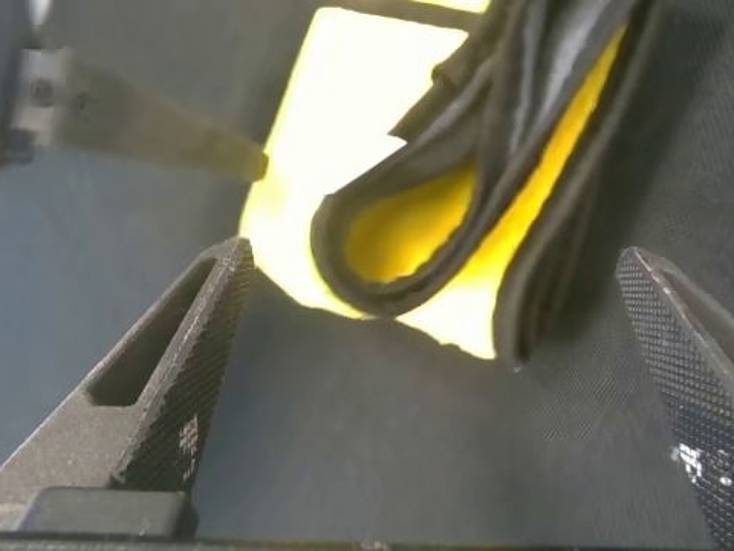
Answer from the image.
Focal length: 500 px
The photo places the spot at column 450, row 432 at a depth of 19.7 cm.
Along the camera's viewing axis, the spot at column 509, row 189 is 15.5 cm out.
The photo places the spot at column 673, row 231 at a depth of 16.3 cm.
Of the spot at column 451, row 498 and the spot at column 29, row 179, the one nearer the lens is the spot at column 451, row 498.
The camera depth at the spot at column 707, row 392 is 8.9 cm.
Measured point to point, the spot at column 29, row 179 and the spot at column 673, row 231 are 47.3 cm apart.
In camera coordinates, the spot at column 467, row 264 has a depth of 16.7 cm.
